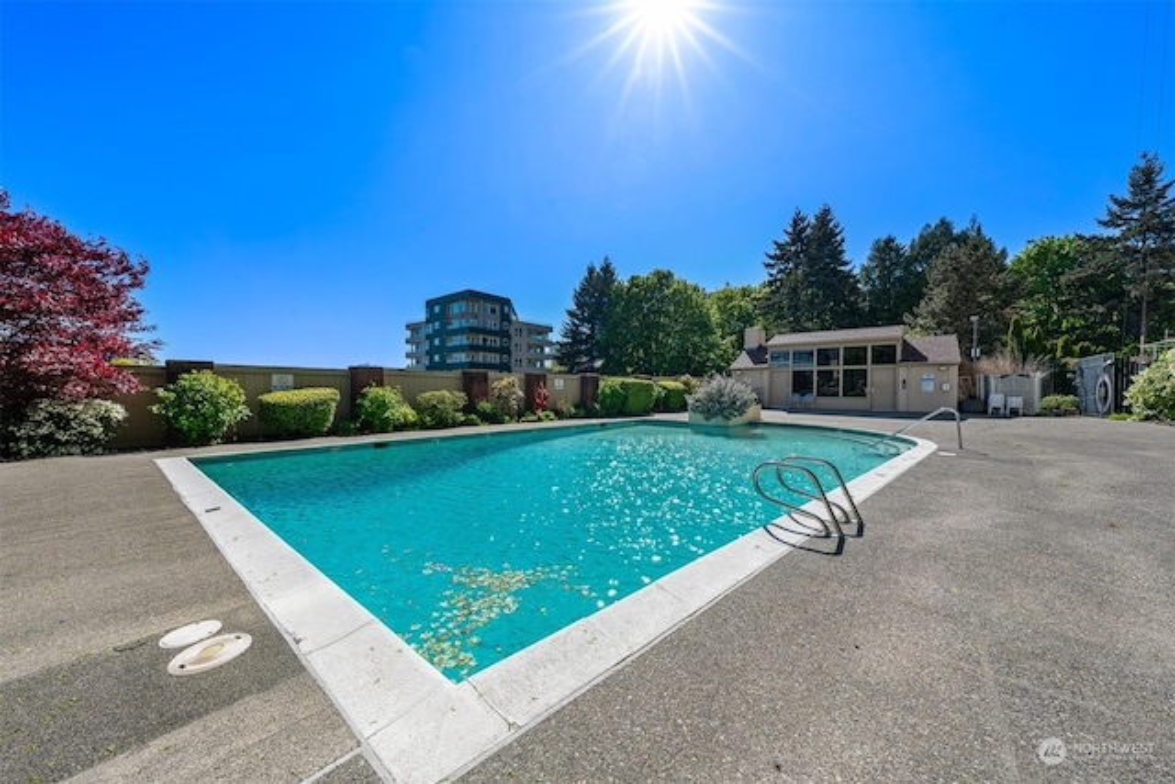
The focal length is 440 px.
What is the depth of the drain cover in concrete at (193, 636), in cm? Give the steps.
Edge pixels: (158, 646), (221, 622)
Physical size ~ 37.9 cm
Size in the image = sqrt((221 - 158)**2 + (646 - 622)**2) = 67 px
Distance from the camera = focal length * physical size / size in the image = 440 * 37.9 / 67 = 248.9 cm
